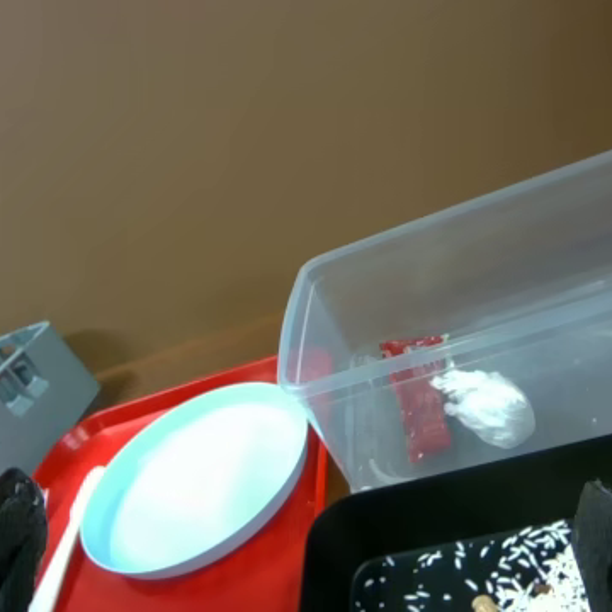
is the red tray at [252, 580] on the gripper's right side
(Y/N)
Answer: N
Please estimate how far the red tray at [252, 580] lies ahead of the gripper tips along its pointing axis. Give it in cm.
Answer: 15.3
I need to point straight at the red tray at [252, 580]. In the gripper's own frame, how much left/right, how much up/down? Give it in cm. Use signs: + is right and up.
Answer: (-3.4, -20.9)
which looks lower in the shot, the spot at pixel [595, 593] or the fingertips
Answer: the spot at pixel [595, 593]
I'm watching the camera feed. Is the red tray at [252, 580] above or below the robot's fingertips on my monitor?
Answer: below
